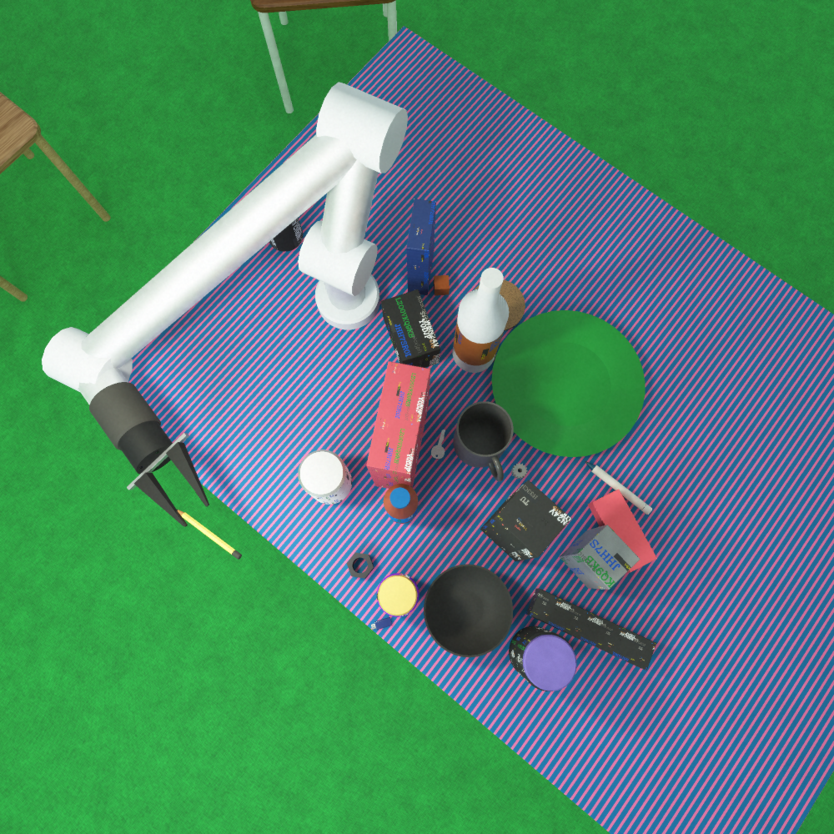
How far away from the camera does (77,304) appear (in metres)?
2.182

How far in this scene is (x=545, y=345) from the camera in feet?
3.869

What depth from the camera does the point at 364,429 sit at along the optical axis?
114.8 centimetres

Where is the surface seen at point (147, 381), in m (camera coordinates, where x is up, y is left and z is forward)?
(0.063, 0.476, 1.169)

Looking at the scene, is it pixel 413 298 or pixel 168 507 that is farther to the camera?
pixel 413 298

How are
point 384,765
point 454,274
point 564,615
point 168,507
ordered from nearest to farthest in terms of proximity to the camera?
point 168,507 → point 564,615 → point 454,274 → point 384,765

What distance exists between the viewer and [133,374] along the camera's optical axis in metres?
1.172

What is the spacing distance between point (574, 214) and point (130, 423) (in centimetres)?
86.0

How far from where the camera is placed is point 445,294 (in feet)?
3.958

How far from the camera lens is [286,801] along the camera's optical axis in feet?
6.008

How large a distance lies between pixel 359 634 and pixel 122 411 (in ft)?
3.889

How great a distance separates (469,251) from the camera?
1.228 meters

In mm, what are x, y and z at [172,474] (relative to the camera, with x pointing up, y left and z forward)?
(-177, 758, 2049)

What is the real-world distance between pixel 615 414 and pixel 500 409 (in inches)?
9.06

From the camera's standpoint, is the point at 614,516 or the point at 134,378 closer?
the point at 614,516

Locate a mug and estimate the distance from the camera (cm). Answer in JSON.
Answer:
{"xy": [483, 436], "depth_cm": 114.1}

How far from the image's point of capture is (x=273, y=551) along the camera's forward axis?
1.992 m

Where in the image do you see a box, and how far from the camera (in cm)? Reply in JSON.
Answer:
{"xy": [399, 425], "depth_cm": 93.3}

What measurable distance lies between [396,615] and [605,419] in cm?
48.9
